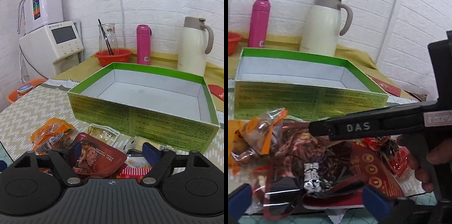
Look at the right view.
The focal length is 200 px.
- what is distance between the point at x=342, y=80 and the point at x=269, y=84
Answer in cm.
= 26.9
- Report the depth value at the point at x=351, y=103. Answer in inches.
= 13.8
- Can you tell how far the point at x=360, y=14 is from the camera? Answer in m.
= 0.787
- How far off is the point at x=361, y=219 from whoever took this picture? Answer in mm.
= 196
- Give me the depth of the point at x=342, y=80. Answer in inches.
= 20.6
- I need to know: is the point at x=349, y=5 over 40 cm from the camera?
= Yes
